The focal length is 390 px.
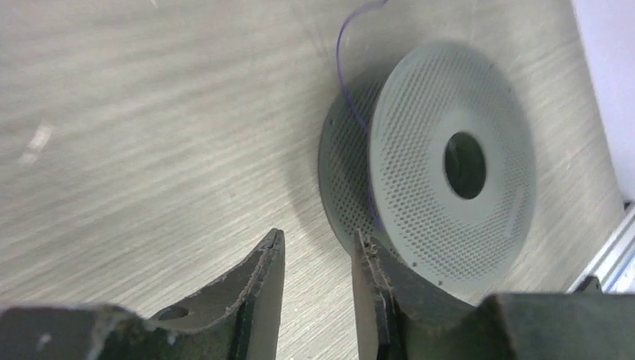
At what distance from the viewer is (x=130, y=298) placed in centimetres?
23.3

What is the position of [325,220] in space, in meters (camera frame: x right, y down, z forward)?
(0.006, 0.032, 0.308)

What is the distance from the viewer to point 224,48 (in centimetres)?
27.6

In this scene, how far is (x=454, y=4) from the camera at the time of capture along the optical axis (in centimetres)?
41.3

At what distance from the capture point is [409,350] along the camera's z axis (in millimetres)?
57

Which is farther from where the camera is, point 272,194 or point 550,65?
point 550,65

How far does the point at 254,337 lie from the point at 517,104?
13.53 inches

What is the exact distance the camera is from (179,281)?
0.815 feet

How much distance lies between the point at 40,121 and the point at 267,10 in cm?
16.8

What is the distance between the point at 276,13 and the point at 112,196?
0.579 ft

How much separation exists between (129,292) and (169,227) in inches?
1.73

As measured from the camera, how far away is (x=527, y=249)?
1.483ft

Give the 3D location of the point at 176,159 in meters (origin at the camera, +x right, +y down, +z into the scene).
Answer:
(-0.090, -0.013, 0.254)

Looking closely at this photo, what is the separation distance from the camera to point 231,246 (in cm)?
26.8

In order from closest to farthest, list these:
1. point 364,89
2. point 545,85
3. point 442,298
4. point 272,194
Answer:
1. point 442,298
2. point 272,194
3. point 364,89
4. point 545,85

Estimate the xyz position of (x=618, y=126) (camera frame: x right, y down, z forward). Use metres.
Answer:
(0.478, -0.085, 0.597)

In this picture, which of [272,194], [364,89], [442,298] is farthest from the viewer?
[364,89]

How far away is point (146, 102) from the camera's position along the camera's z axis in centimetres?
24.7

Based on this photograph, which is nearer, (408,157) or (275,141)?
(408,157)

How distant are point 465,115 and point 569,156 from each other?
0.316m

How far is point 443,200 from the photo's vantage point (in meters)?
0.285

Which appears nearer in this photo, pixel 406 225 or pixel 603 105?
pixel 406 225

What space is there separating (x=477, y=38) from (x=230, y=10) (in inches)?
11.21
